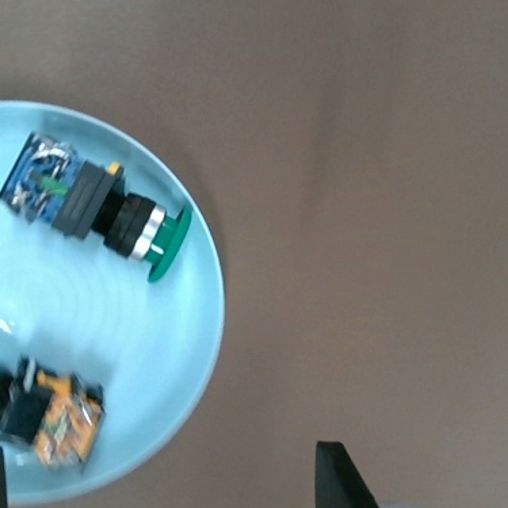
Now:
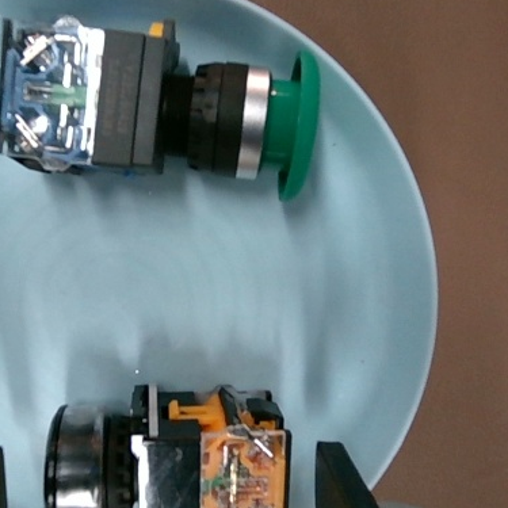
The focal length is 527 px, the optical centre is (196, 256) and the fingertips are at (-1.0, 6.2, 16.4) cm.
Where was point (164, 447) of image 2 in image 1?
[29, 396]
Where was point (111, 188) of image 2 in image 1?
[53, 235]
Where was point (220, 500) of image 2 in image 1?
[49, 437]
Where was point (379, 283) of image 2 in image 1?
[187, 344]
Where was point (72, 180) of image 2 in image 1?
[30, 220]
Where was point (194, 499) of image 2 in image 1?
[34, 431]
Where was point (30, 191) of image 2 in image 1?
[0, 217]
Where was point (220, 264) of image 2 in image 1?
[100, 301]
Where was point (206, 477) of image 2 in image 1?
[46, 421]
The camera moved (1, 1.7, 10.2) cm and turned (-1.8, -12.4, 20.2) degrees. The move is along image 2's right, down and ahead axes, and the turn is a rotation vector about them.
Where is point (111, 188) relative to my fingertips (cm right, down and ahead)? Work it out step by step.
In image 1: (53, 235)
Lens distortion: small
Corrected for the turn = (53, 235) rotated by (1.8, 12.4, -20.2) degrees = (167, 249)
Shift in y = 249 - 188 = 61 px
Pixels from centre = 249 - 256 = -7 px
Depth = (focal length · move down - pixels from centre · move ahead) / shift = (527 · 1.7 - (-7) · 10.2) / 61 = (895.9 - (-71.4)) / 61 = 967.3 / 61 = 15.9 cm
Right of the camera = (x - centre x) · depth / focal length = (111 - 196) · 15.9 / 527 = -2.6 cm
Down from the camera = (y - centre y) · depth / focal length = (188 - 256) · 15.9 / 527 = -2.1 cm
Offset = (right, down, depth) - fingertips = (-2.6, -2.1, 15.9) - (-1.0, 6.2, 16.4) = (-1.6, -8.3, -0.5) cm
Between the fingers? no
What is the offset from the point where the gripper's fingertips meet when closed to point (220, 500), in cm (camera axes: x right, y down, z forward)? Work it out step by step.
In image 1: (49, 437)
Lens distortion: small
Corrected for the turn = (49, 437) rotated by (1.8, 12.4, -20.2) degrees = (231, 434)
Shift in y = 434 - 500 = -66 px
Pixels from centre = 434 - 256 = 178 px
Depth = (focal length · move down - pixels from centre · move ahead) / shift = (527 · 1.7 - 178 · 10.2) / (-66) = (895.9 - 1815.6) / (-66) = -919.7 / (-66) = 13.9 cm
Right of the camera = (x - centre x) · depth / focal length = (220 - 196) · 13.9 / 527 = 0.6 cm
Down from the camera = (y - centre y) · depth / focal length = (500 - 256) · 13.9 / 527 = 6.4 cm
Offset = (right, down, depth) - fingertips = (0.6, 6.4, 13.9) - (-1.0, 6.2, 16.4) = (1.6, 0.2, -2.5) cm
Between the fingers? yes
